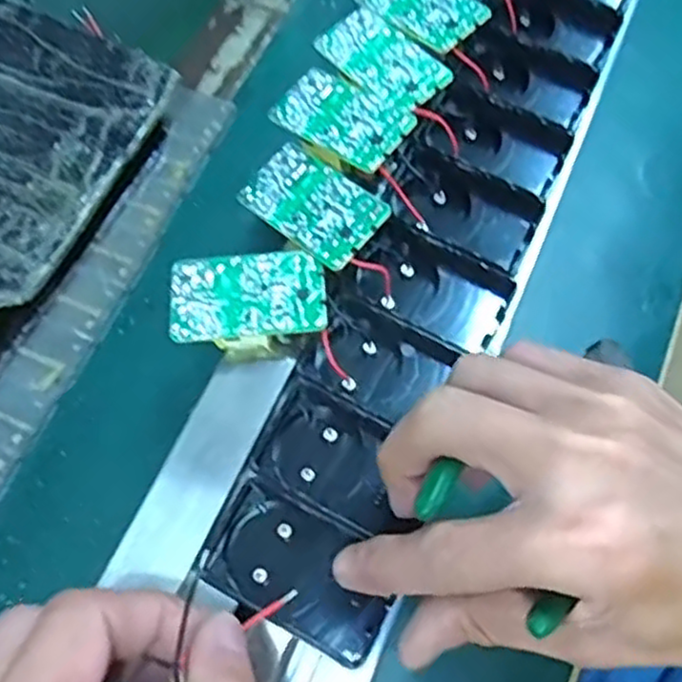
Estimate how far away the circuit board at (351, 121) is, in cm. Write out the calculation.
Endpoints: (288, 89), (396, 148)
Physical size ≈ 5.8 cm
Apparent size = √((396 - 288)² + (148 - 89)²) = 123 px
Focal length ≈ 720 px
Distance = focal length · physical size / apparent size = 720 · 5.8 / 123 = 34.0 cm
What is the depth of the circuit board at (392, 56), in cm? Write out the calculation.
Endpoints: (334, 24), (432, 98)
Physical size ≈ 6.0 cm
Apparent size = √((432 - 334)² + (98 - 24)²) = 123 px
Distance = focal length · physical size / apparent size = 720 · 6.0 / 123 = 35.1 cm
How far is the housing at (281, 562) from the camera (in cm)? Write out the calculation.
Endpoints: (207, 540), (380, 631)
Physical size ≈ 7.7 cm
Apparent size = √((380 - 207)² + (631 - 540)²) = 195 px
Distance = focal length · physical size / apparent size = 720 · 7.7 / 195 = 28.4 cm
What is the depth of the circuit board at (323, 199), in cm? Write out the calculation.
Endpoints: (261, 166), (366, 243)
Physical size ≈ 5.7 cm
Apparent size = √((366 - 261)² + (243 - 166)²) = 130 px
Distance = focal length · physical size / apparent size = 720 · 5.7 / 130 = 31.6 cm
